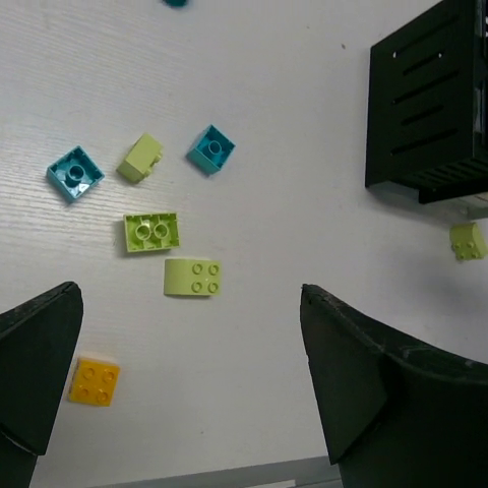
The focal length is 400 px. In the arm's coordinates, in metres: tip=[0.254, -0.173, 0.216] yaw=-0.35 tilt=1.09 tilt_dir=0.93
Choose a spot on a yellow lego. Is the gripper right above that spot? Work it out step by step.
Yellow lego: pixel (95, 376)
Going straight down, the gripper lands at: (79, 297)
Error right in the picture ≈ 0.011 m
Error up in the picture ≈ -0.062 m
Picture right, in the arm's axes = (cos(yaw), sin(yaw)) = (cos(-0.35), sin(-0.35)) = (0.939, -0.343)
Picture up, in the arm's axes = (-sin(yaw), cos(yaw)) = (0.343, 0.939)
Move = error right × picture right + error up × picture up = 0.011 × (0.939, -0.343) + (-0.062) × (0.343, 0.939) = (-0.011, -0.062) m
New position = tip + move = (0.254, -0.173) + (-0.011, -0.062) = (0.243, -0.235) m
Distance to move = √((-0.011)² + (-0.062)²) = 0.063 m
Lined up (within 0.02 m)? 0.063 ≥ 0.02, so no
